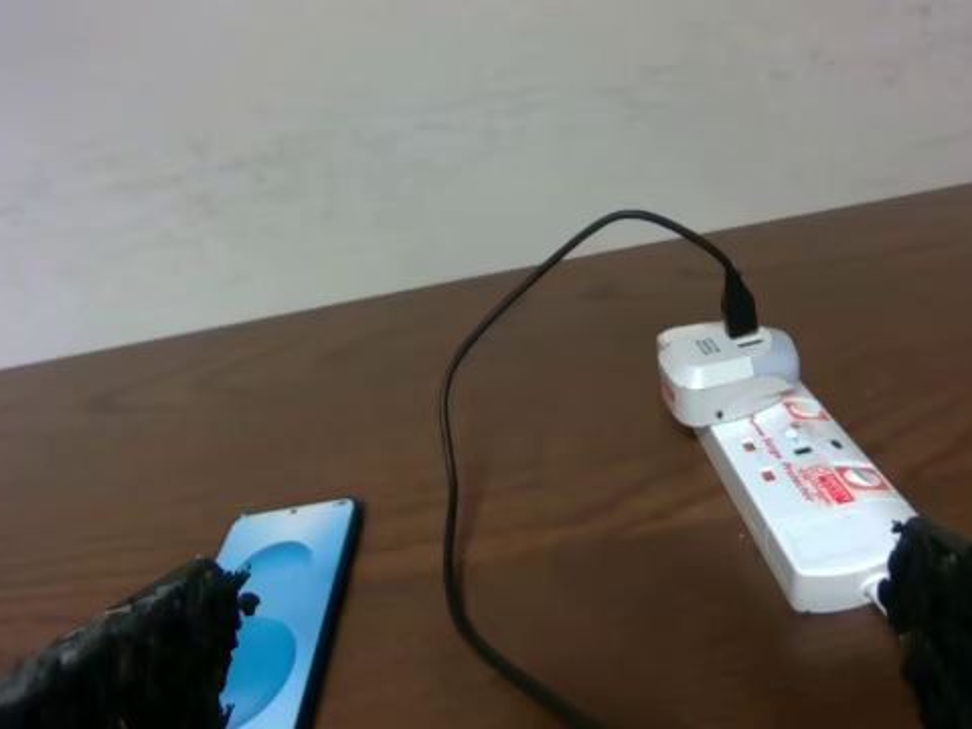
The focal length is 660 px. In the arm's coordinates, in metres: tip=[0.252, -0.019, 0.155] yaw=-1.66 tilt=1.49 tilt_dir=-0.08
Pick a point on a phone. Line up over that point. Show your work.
Phone: pixel (292, 543)
Spot straight below the gripper: below the image
Error right in the image ≈ -0.148 m
Error up in the image ≈ 0.180 m
Image right, in the arm's axes = (cos(yaw), sin(yaw)) = (cos(-1.66), sin(-1.66)) = (-0.089, -0.996)
Image up, in the arm's axes = (-sin(yaw), cos(yaw)) = (0.996, -0.089)
Move = error right × image right + error up × image up = -0.148 × (-0.089, -0.996) + 0.180 × (0.996, -0.089) = (0.192, 0.131) m
Goal = tip + move = (0.252, -0.019) + (0.192, 0.131) = (0.444, 0.112) m
Distance to move = √(0.192² + 0.131²) = 0.232 m
Lined up already (within 0.02 m)? 0.232 ≥ 0.02, so no
